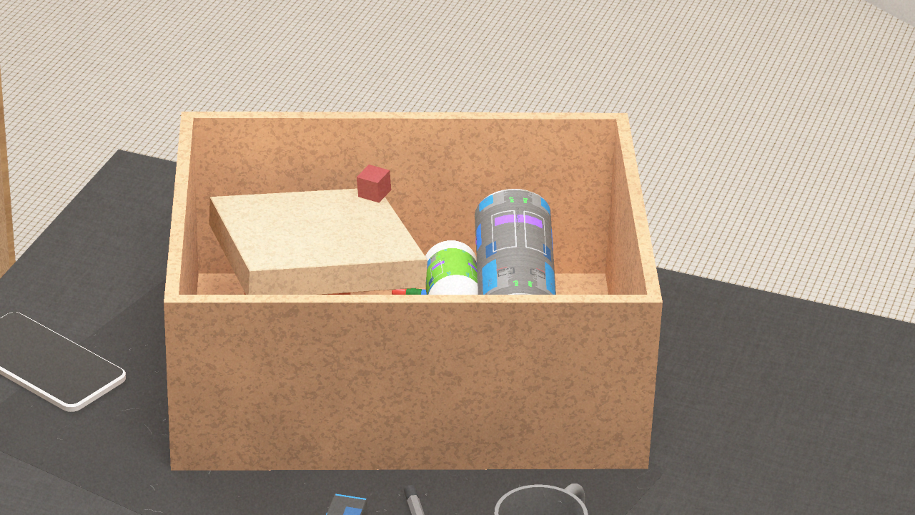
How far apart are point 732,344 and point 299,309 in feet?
1.497

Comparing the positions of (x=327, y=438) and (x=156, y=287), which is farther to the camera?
(x=156, y=287)

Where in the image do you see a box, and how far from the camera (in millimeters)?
(316, 243), 2241 millimeters

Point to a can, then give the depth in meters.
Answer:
[514,244], 2.215 meters

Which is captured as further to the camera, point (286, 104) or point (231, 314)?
point (286, 104)

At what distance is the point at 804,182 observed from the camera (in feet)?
14.310

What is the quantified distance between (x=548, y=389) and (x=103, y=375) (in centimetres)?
40.3

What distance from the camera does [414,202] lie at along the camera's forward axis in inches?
94.26

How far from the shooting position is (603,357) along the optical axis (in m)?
2.142

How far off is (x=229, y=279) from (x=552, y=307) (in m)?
0.422

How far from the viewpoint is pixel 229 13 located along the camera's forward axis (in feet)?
15.726

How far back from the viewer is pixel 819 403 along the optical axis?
7.522 ft

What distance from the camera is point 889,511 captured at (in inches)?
85.47

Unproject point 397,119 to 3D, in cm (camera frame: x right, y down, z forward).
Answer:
(-5.3, -12.4, 234.4)

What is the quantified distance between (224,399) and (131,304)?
0.888ft

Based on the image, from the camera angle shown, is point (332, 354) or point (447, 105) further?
point (447, 105)

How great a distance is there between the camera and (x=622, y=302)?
2113 millimetres

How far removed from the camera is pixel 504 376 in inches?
84.60

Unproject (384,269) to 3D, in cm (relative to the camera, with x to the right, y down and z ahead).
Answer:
(-6.1, 1.0, 222.1)
